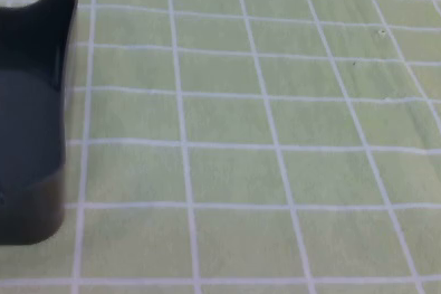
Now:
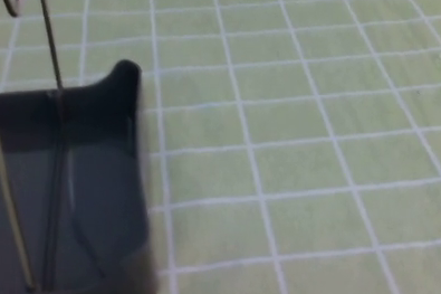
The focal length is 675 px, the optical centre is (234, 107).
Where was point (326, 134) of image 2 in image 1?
[258, 92]
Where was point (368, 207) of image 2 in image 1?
[289, 167]
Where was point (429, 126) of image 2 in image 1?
[359, 98]
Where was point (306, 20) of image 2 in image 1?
out of view
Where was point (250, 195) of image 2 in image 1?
[173, 140]
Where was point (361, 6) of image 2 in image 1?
out of view
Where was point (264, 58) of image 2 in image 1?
[205, 9]
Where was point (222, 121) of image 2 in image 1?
[154, 64]
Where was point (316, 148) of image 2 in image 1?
[245, 103]
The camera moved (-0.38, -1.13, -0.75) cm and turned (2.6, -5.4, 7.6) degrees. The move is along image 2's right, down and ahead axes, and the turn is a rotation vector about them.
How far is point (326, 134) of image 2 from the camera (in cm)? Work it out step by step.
In image 1: (258, 92)
Lens distortion: small
Corrected for the turn = (258, 92) rotated by (-2.6, 5.4, -7.6) degrees = (322, 115)
Parallax in y = 115 - 134 = -19 px
Pixels from centre = 115 - 107 = 8 px
Depth = (focal length * move down - pixels from centre * move ahead) / parallax = (675 * (-1.13) - 8 * (-0.75)) / (-19) = (-762.75 - (-6)) / (-19) = -756.75 / (-19) = 39.8 cm
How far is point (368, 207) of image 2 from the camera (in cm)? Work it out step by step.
In image 1: (289, 167)
Lens distortion: small
Corrected for the turn = (289, 167) rotated by (-2.6, 5.4, -7.6) degrees = (364, 187)
Parallax in y = 187 - 207 = -20 px
Pixels from centre = 187 - 107 = 80 px
Depth = (focal length * move down - pixels from centre * move ahead) / parallax = (675 * (-1.13) - 80 * (-0.75)) / (-20) = (-762.75 - (-60)) / (-20) = -702.75 / (-20) = 35.1 cm
